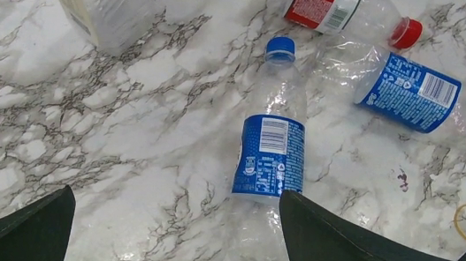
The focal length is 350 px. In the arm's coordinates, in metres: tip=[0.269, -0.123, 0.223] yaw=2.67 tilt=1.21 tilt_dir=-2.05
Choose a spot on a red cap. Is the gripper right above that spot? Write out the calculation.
Red cap: pixel (408, 31)
Going straight down, the gripper lands at: (183, 241)
Offset right in the image: about 0.254 m
Offset up in the image: about 0.228 m
Image right, in the arm's axes = (cos(yaw), sin(yaw)) = (cos(2.67), sin(2.67)) = (-0.891, 0.454)
Image up, in the arm's axes = (-sin(yaw), cos(yaw)) = (-0.454, -0.891)
Move = offset right * image right + offset up * image up = 0.254 * (-0.891, 0.454) + 0.228 * (-0.454, -0.891) = (-0.330, -0.088) m
Target = tip + move = (0.269, -0.123) + (-0.330, -0.088) = (-0.061, -0.211) m
Length of the move = sqrt((-0.330)^2 + (-0.088)^2) = 0.342 m
Lined up (within 0.02 m)? 0.342 >= 0.02, so no
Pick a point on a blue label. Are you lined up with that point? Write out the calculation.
Blue label: pixel (271, 165)
Going straight down, the gripper lands at: (183, 241)
Offset right in the image: about 0.080 m
Offset up in the image: about 0.062 m
Image right, in the arm's axes = (cos(yaw), sin(yaw)) = (cos(2.67), sin(2.67)) = (-0.891, 0.454)
Image up, in the arm's axes = (-sin(yaw), cos(yaw)) = (-0.454, -0.891)
Move = offset right * image right + offset up * image up = 0.080 * (-0.891, 0.454) + 0.062 * (-0.454, -0.891) = (-0.099, -0.019) m
Target = tip + move = (0.269, -0.123) + (-0.099, -0.019) = (0.170, -0.142) m
Length of the move = sqrt((-0.099)^2 + (-0.019)^2) = 0.101 m
Lined up (within 0.02 m)? 0.101 >= 0.02, so no
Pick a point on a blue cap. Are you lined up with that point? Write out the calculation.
Blue cap: pixel (280, 48)
Going straight down, the gripper lands at: (183, 241)
Offset right in the image: about 0.100 m
Offset up in the image: about 0.190 m
Image right, in the arm's axes = (cos(yaw), sin(yaw)) = (cos(2.67), sin(2.67)) = (-0.891, 0.454)
Image up, in the arm's axes = (-sin(yaw), cos(yaw)) = (-0.454, -0.891)
Move = offset right * image right + offset up * image up = 0.100 * (-0.891, 0.454) + 0.190 * (-0.454, -0.891) = (-0.175, -0.124) m
Target = tip + move = (0.269, -0.123) + (-0.175, -0.124) = (0.094, -0.247) m
Length of the move = sqrt((-0.175)^2 + (-0.124)^2) = 0.214 m
Lined up (within 0.02 m)? 0.214 >= 0.02, so no
